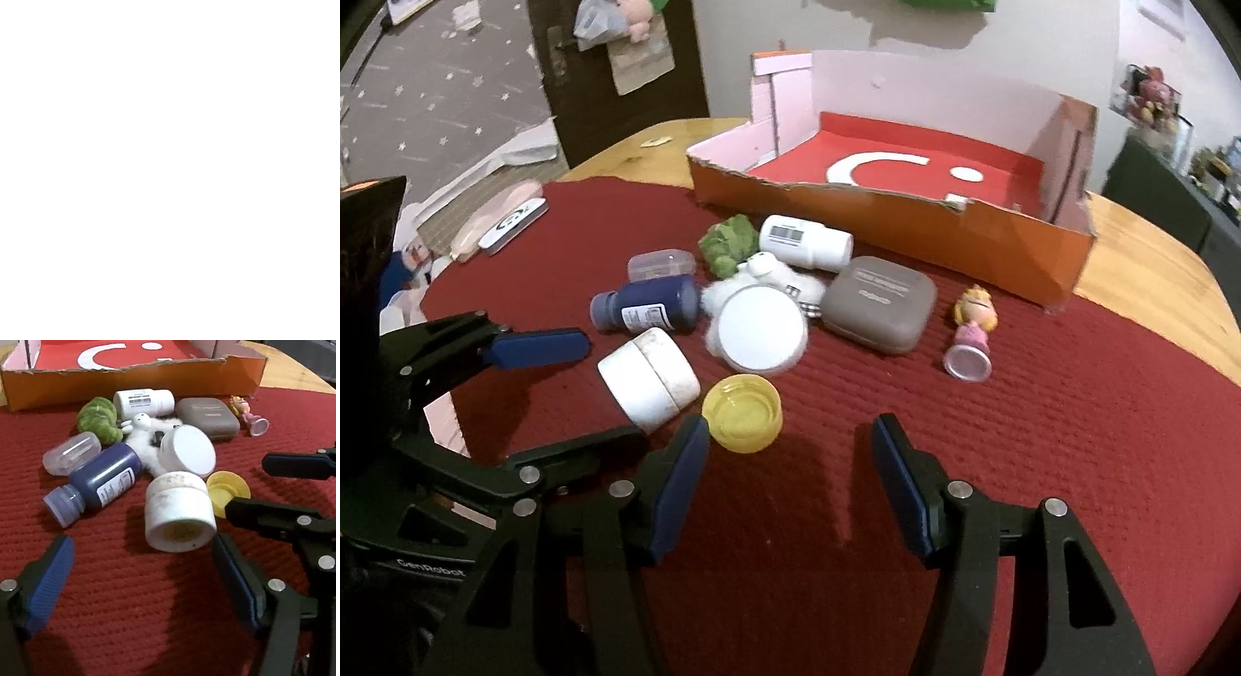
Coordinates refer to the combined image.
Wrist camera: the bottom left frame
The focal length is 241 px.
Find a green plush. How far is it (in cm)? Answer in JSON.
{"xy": [99, 419], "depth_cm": 17.5}
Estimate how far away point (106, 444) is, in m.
0.179
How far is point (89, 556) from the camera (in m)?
0.128
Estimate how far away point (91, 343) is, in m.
0.355
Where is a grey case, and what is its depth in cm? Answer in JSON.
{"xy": [207, 419], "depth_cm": 19.4}
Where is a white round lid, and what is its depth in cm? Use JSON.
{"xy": [191, 450], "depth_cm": 16.1}
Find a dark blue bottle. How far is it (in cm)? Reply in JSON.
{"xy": [99, 484], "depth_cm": 13.6}
